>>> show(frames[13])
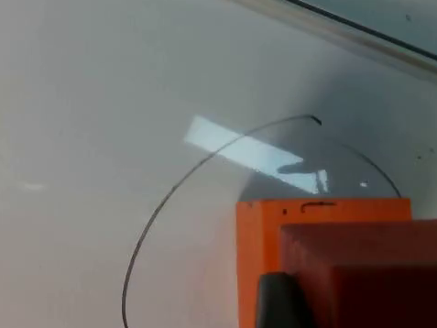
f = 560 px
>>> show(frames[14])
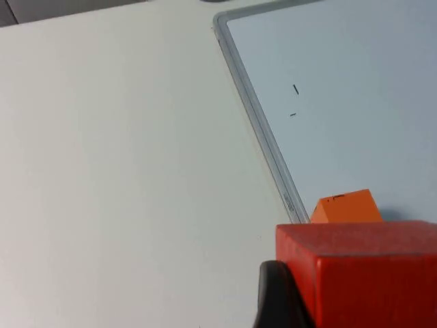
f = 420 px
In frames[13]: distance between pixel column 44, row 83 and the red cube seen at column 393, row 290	168 millimeters
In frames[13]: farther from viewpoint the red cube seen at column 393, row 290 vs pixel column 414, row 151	pixel column 414, row 151
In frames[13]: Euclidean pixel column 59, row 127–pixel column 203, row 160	59 millimeters
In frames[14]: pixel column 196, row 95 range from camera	520 millimeters
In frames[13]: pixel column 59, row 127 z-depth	222 millimeters
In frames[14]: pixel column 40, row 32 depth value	568 millimeters
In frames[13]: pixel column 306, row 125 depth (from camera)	234 millimeters
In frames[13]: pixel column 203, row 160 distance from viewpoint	228 millimeters
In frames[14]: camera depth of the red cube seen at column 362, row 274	93 millimeters
